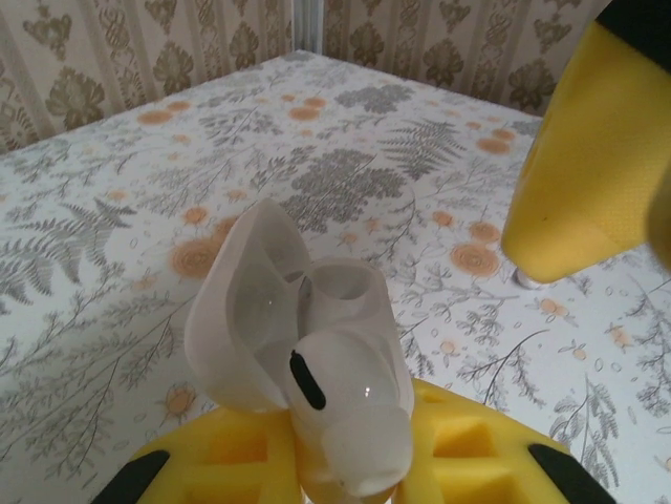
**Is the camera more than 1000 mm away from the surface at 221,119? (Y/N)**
N

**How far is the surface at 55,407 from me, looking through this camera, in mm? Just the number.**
222

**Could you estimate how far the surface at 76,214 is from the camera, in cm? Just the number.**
34.7

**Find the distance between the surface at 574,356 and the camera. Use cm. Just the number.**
27.0

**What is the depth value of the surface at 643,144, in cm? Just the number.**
9.4

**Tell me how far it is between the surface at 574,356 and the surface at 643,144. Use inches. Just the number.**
8.5

